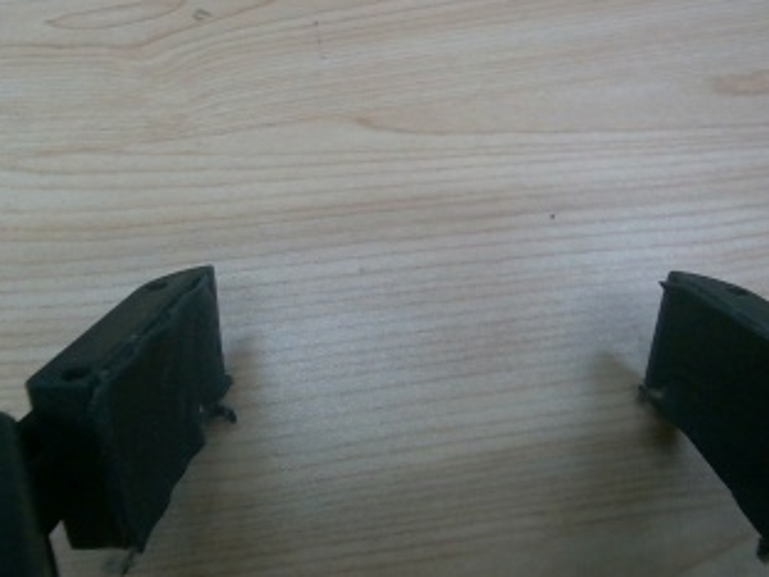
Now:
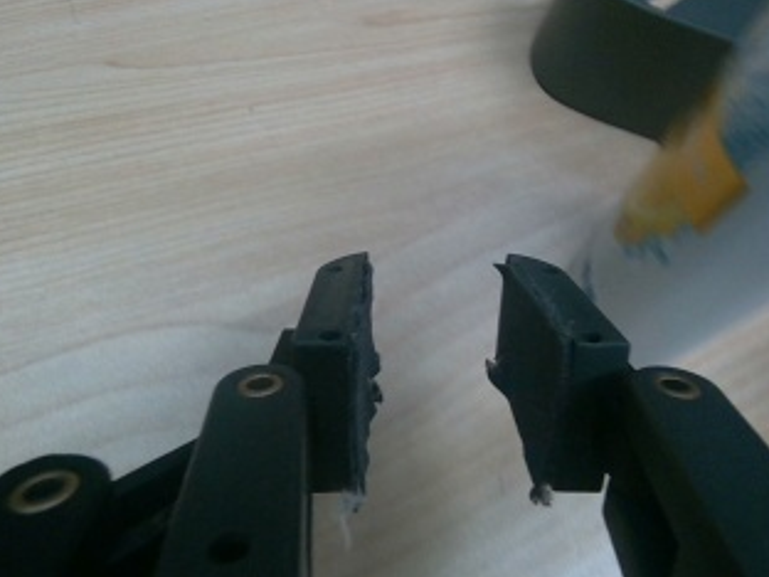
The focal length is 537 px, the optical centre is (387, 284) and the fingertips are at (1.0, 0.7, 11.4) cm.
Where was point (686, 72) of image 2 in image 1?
out of view
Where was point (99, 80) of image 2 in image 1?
[346, 145]
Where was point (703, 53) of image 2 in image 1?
out of view
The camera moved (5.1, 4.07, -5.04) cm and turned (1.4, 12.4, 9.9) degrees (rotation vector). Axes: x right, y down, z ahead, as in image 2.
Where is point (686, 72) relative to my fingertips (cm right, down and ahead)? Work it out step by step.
In image 1: out of view, so can't triangulate
Depth ≈ 16.7 cm
Right of the camera = (x - centre x) * depth / focal length = (686 - 387) * 16.7 / 537 = 9.3 cm
Down from the camera = (y - centre y) * depth / focal length = (72 - 284) * 16.7 / 537 = -6.6 cm
Offset = (right, down, depth) - fingertips = (9.3, -6.6, 16.7) - (1.0, 0.7, 11.4) = (8.3, -7.3, 5.3) cm
Between the fingers? no
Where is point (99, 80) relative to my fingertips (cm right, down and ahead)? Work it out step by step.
In image 1: (346, 145)
Lens distortion: small
Corrected for the turn = (346, 145) rotated by (-1.4, -12.4, -9.9) degrees = (203, 173)
Shift in x = 203 - 99 = 104 px
Pixels from centre = 203 - 387 = -184 px
Depth = (focal length * move right - pixels from centre * move ahead) / shift = (537 * 5.1 - (-184) * (-5.04)) / 104 = (2738.7 - 927.36) / 104 = 1811.34 / 104 = 17.4 cm
Right of the camera = (x - centre x) * depth / focal length = (99 - 387) * 17.4 / 537 = -9.3 cm
Down from the camera = (y - centre y) * depth / focal length = (80 - 284) * 17.4 / 537 = -6.6 cm
Offset = (right, down, depth) - fingertips = (-9.3, -6.6, 17.4) - (1.0, 0.7, 11.4) = (-10.3, -7.3, 6.0) cm
Between the fingers? no
